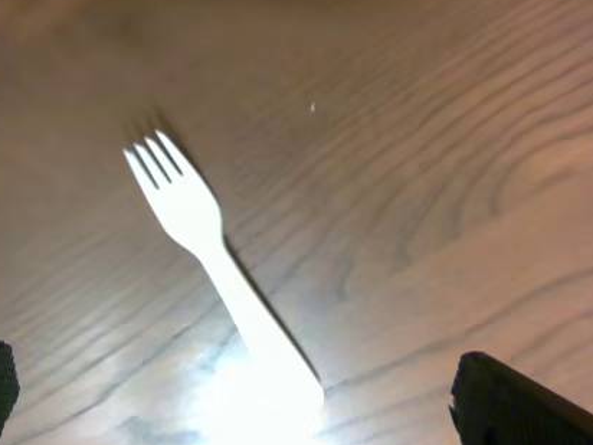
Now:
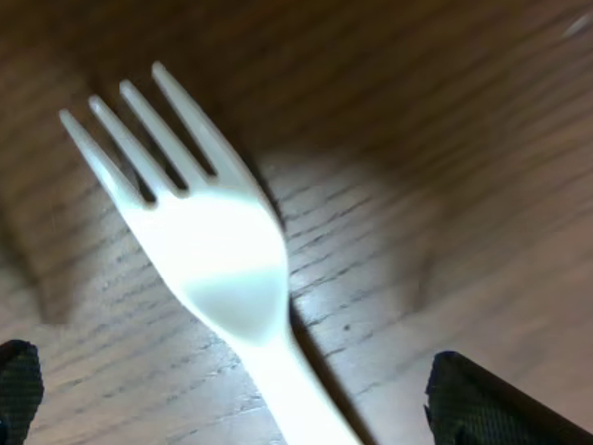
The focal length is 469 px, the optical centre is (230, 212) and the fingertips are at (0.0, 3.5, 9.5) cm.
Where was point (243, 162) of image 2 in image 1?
[195, 169]
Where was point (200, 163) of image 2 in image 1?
[177, 169]
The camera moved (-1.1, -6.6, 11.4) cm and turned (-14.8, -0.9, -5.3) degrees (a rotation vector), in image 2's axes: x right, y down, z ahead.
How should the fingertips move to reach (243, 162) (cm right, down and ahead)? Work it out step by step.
Match in image 1: (195, 169)
Lens distortion: small
With the camera's turn undone = (195, 169) rotated by (14.8, 0.9, 5.3) degrees = (211, 38)
Disparity in y = 38 - 162 = -124 px
Pixels from centre = 38 - 212 = -174 px
Depth = (focal length · move down - pixels from centre · move ahead) / disparity = (469 · (-6.6) - (-174) · 11.4) / (-124) = (-3095.4 - (-1983.6)) / (-124) = -1111.8 / (-124) = 9.0 cm
Right of the camera = (x - centre x) · depth / focal length = (243 - 230) · 9.0 / 469 = 0.2 cm
Down from the camera = (y - centre y) · depth / focal length = (162 - 212) · 9.0 / 469 = -1.0 cm
From the fingertips = (right, down, depth) - fingertips = (0.2, -1.0, 9.0) - (0.0, 3.5, 9.5) = (0.2, -4.5, -0.5) cm
Would the fingertips close on that exact spot? no
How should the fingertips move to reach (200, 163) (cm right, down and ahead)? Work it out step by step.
Match in image 1: (177, 169)
Lens distortion: small
With the camera's turn undone = (177, 169) rotated by (14.8, 0.9, 5.3) degrees = (192, 36)
Disparity in y = 36 - 163 = -127 px
Pixels from centre = 36 - 212 = -176 px
Depth = (focal length · move down - pixels from centre · move ahead) / disparity = (469 · (-6.6) - (-176) · 11.4) / (-127) = (-3095.4 - (-2006.4)) / (-127) = -1089 / (-127) = 8.6 cm
Right of the camera = (x - centre x) · depth / focal length = (200 - 230) · 8.6 / 469 = -0.6 cm
Down from the camera = (y - centre y) · depth / focal length = (163 - 212) · 8.6 / 469 = -0.9 cm
From the fingertips = (right, down, depth) - fingertips = (-0.6, -0.9, 8.6) - (0.0, 3.5, 9.5) = (-0.6, -4.4, -0.9) cm
Would the fingertips close on that exact spot? no
